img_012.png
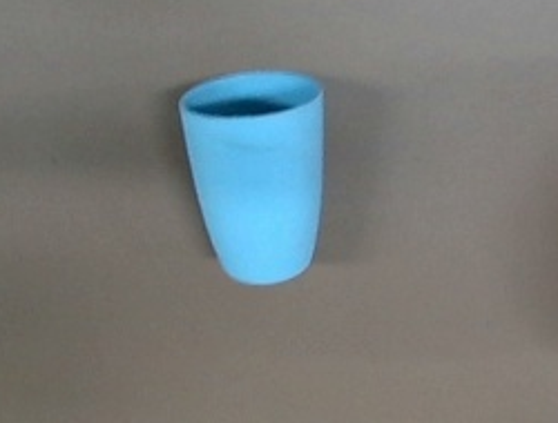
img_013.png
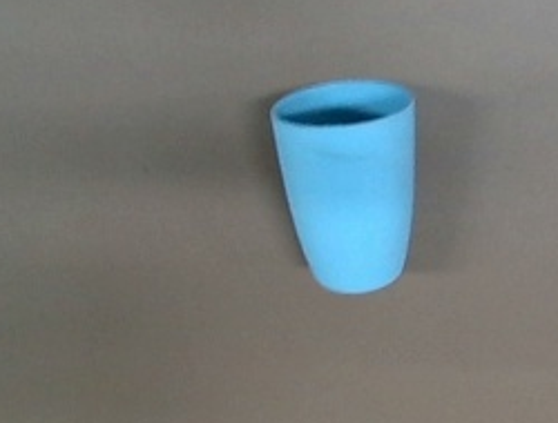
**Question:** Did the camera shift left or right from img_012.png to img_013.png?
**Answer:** Left.

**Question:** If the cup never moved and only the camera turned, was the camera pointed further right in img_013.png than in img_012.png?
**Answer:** No.

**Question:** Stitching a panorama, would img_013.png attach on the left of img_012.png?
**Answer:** Yes.

